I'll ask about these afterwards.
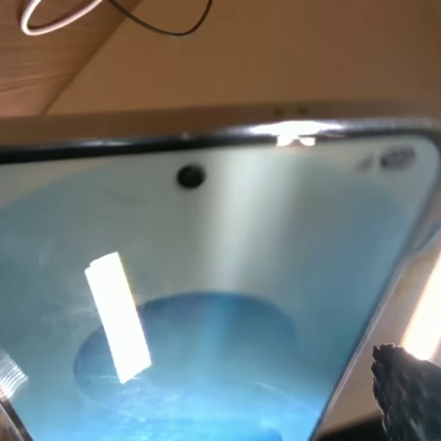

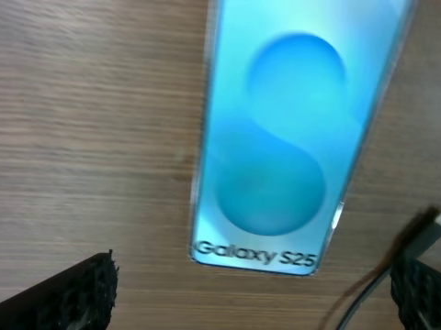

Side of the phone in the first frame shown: left.
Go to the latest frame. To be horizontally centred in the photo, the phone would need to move left.
